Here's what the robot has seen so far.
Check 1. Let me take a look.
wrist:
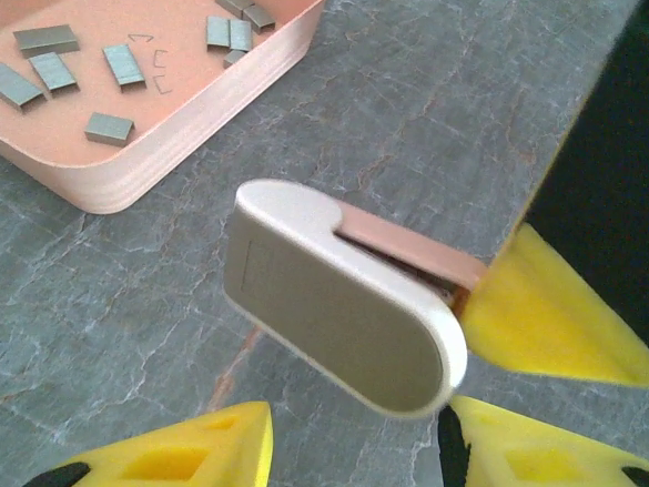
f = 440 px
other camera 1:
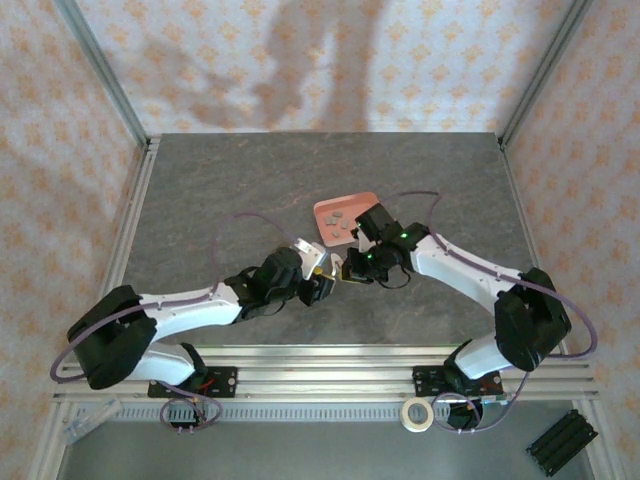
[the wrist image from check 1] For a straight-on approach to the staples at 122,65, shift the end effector 12.0 cm to the left and 6.5 cm up.
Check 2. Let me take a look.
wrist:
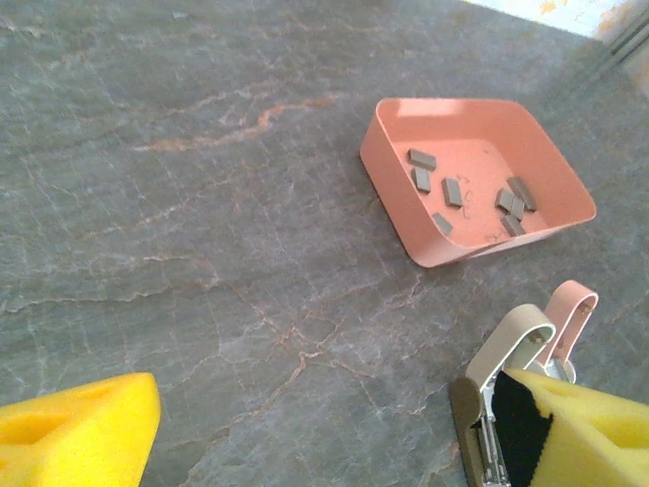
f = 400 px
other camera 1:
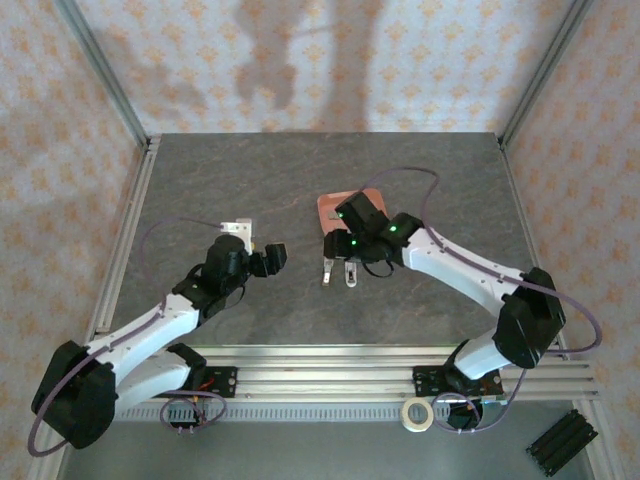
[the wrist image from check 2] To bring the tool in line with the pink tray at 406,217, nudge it right.
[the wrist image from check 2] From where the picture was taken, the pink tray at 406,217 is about 27.9 cm away.
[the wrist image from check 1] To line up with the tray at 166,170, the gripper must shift left.
